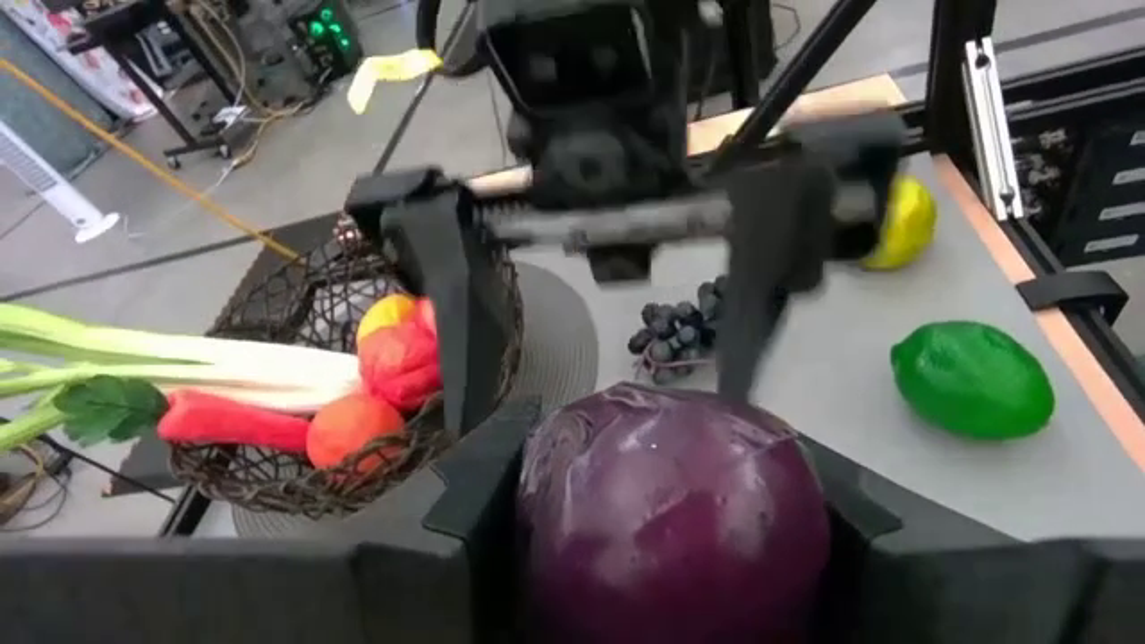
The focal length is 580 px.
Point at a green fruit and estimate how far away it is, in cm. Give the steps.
Pixel: (972, 381)
Edge pixels: (973, 322), (973, 437)
Size in the image = 437 - 322 = 115 px
True size: about 6.8 cm
Distance from the camera = focal length * true size / size in the image = 580 * 6.8 / 115 = 34.3 cm
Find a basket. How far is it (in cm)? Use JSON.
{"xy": [299, 310], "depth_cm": 63.3}
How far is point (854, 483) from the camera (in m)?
0.070
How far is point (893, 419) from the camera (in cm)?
38.6
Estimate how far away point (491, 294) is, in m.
0.199
